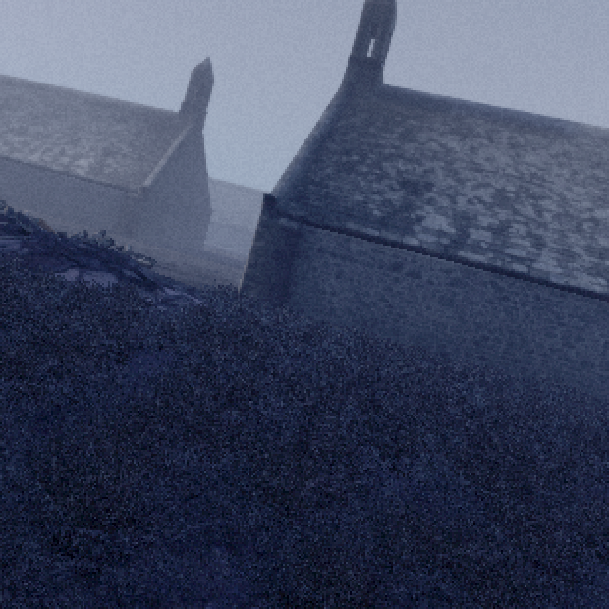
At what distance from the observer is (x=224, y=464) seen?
4.17m

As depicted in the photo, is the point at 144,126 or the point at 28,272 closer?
the point at 28,272

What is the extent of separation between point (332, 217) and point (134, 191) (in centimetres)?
2097

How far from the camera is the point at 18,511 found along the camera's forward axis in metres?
3.09

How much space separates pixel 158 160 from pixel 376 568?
37917 mm

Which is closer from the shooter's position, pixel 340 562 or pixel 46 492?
pixel 46 492

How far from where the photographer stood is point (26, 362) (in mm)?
4774

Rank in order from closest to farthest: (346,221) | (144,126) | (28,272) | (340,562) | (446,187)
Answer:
(340,562), (28,272), (346,221), (446,187), (144,126)

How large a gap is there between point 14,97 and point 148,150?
12400 mm

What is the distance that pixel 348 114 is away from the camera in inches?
917

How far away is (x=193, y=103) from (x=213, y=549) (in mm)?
43090

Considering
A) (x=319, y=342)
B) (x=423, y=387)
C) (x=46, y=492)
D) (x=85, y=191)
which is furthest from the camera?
(x=85, y=191)

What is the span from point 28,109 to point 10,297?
40.7m

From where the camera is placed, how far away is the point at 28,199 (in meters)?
37.7

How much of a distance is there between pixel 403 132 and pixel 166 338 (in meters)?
16.8

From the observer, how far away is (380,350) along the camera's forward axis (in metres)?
11.6

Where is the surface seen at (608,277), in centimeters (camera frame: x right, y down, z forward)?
(828, -84, 1855)

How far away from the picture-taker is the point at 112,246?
20762 mm

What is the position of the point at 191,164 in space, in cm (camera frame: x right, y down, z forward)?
(-813, -1006, 4316)

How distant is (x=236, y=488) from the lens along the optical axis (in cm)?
416

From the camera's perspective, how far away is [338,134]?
2235cm

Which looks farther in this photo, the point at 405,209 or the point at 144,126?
the point at 144,126

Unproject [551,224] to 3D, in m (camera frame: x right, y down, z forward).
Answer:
(7.32, -2.52, 19.91)
